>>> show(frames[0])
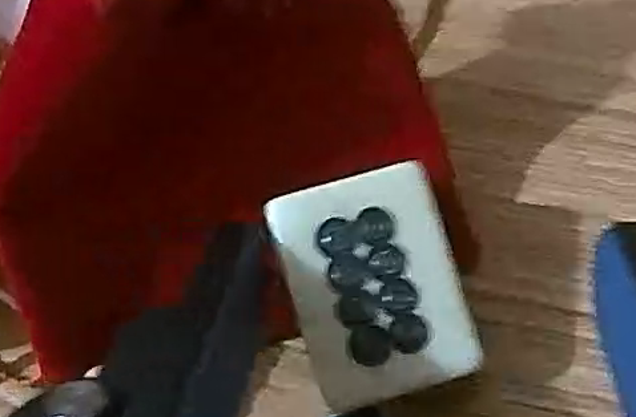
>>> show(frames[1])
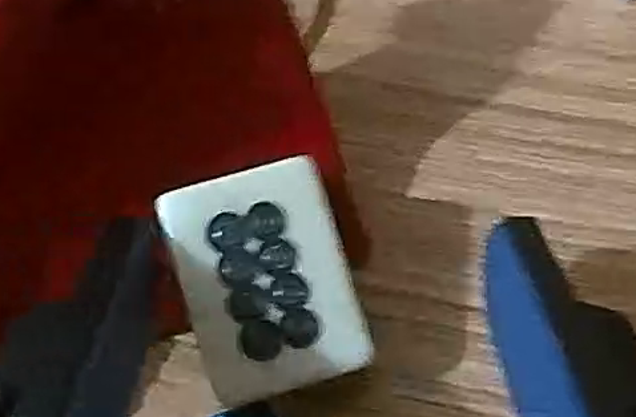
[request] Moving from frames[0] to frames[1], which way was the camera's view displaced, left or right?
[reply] Right.
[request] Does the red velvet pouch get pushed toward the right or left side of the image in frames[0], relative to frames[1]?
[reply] Right.
